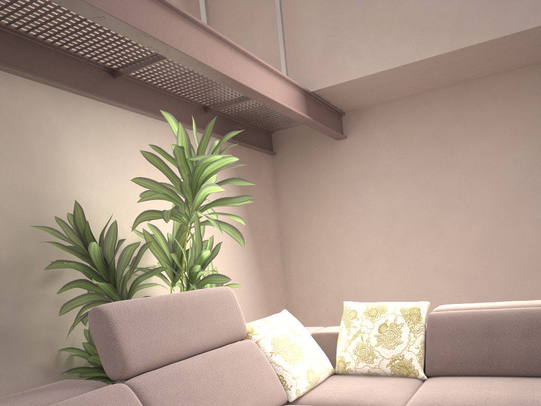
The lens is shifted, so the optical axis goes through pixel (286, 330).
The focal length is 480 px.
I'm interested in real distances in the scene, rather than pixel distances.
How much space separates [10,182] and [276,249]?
8.31ft

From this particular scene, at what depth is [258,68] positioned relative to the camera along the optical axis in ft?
9.40

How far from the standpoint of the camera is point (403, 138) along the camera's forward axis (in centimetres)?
388

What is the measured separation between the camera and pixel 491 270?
147 inches

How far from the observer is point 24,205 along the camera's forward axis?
2288 millimetres

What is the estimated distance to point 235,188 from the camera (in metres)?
3.89

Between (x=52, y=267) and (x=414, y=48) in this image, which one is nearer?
(x=52, y=267)

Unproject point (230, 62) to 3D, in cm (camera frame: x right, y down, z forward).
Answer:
(-31, -146, 261)

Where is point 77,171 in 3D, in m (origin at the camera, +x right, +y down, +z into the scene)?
(-1.12, -0.85, 2.56)

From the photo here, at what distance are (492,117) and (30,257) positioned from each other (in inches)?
129

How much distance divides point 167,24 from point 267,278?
2359 mm

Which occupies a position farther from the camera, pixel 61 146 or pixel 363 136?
pixel 363 136

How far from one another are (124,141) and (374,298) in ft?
7.75

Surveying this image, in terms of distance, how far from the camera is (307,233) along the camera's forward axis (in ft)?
14.5

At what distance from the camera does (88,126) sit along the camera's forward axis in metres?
2.63

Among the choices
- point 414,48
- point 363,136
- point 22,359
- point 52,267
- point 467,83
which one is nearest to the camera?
point 52,267

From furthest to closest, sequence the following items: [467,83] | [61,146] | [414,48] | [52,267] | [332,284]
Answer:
[332,284] > [467,83] > [414,48] > [61,146] > [52,267]

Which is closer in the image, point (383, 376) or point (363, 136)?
point (383, 376)

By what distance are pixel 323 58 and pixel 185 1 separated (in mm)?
1138

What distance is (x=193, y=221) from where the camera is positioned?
97.2 inches

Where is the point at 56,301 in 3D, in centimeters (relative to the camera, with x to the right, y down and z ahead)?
(-117, -15, 243)

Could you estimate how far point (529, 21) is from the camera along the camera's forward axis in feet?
9.17

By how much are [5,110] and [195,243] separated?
3.43 ft
